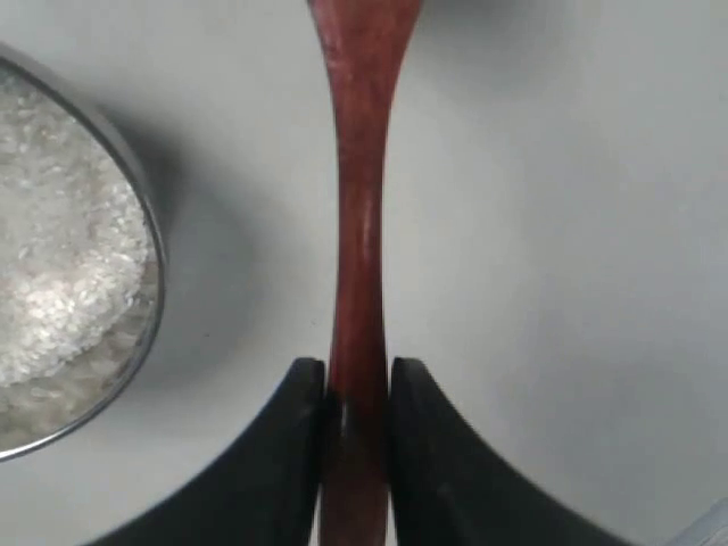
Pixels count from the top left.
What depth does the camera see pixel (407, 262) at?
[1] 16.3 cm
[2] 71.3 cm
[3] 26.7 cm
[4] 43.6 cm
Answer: 3
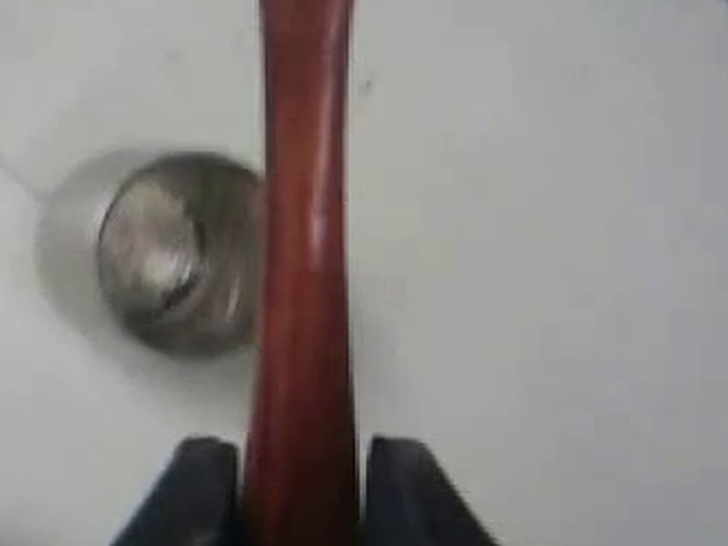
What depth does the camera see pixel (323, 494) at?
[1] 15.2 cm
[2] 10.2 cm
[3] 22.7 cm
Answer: 2
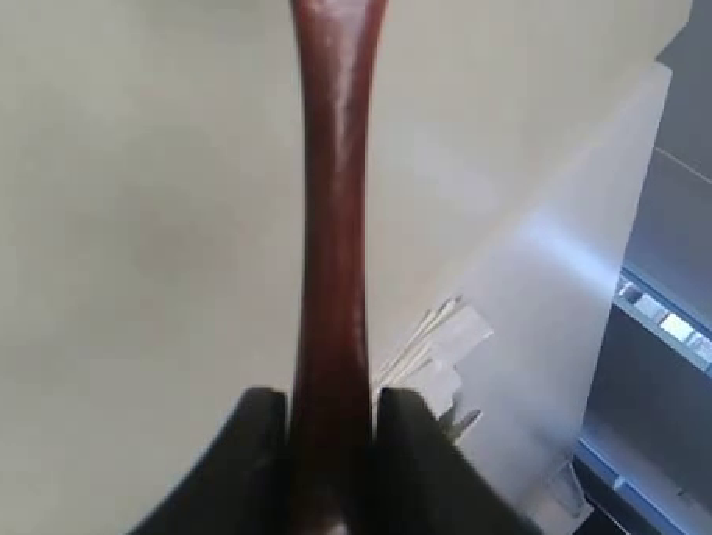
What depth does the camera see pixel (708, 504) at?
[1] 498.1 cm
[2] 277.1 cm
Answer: 2
